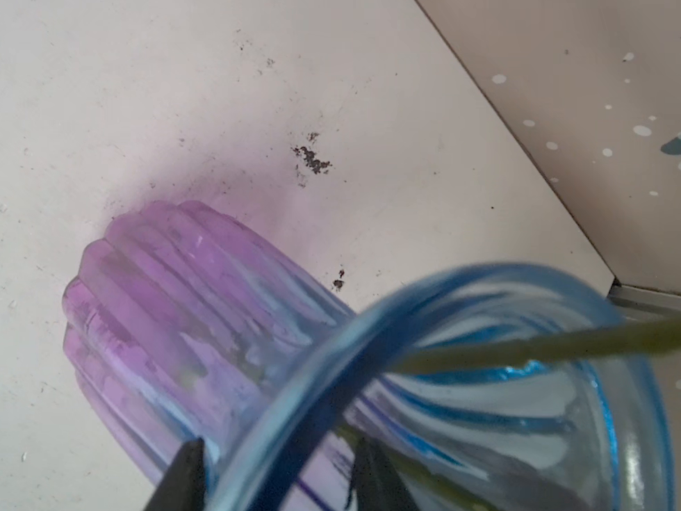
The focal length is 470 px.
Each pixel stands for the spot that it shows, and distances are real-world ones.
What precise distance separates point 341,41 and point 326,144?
67 millimetres

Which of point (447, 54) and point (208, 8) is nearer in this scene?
point (208, 8)

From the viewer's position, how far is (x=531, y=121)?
0.410 meters

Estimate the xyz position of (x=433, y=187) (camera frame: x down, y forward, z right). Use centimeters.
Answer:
(-5.0, 36.4, 6.9)

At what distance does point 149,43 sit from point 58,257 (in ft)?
0.387

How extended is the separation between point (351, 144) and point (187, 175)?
0.116m

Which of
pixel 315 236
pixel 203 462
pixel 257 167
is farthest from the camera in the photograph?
pixel 315 236

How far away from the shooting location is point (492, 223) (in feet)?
1.325

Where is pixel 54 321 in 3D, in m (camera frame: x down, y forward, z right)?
(0.032, 0.231, -0.148)

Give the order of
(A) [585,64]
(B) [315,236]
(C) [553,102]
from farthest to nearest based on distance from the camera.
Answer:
(C) [553,102], (A) [585,64], (B) [315,236]

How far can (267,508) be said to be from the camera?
7.0 centimetres

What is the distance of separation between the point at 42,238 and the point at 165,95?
3.77 inches

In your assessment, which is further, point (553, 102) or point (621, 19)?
point (553, 102)

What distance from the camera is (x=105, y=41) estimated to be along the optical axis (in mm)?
224

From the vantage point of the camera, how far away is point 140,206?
0.808 feet

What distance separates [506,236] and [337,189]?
0.568 feet

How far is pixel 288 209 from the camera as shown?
29.7 centimetres

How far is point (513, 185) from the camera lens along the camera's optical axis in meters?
0.412

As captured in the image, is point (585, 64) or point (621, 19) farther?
point (585, 64)

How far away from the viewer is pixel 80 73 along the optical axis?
0.220 metres

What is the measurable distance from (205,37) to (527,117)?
0.282m

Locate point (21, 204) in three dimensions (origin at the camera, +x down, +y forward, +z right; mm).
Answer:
(-24, 214, -159)

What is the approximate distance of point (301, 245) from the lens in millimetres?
306
